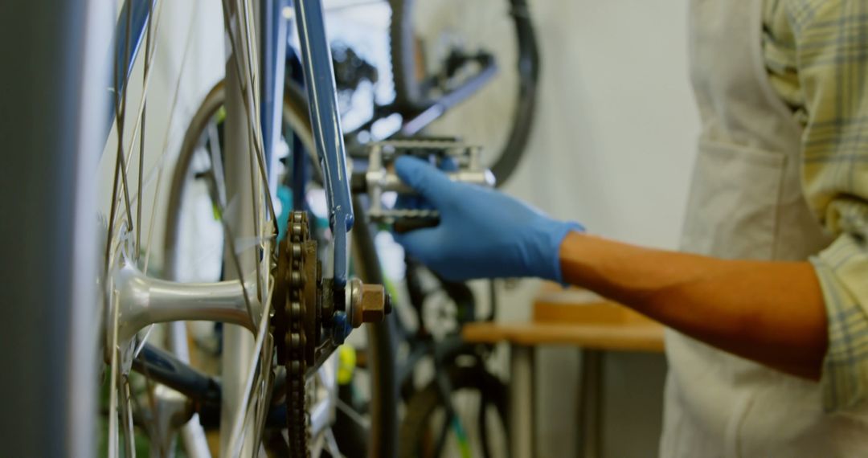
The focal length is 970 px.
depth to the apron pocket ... 824 mm
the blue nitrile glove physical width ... 83 mm
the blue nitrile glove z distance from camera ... 834 mm
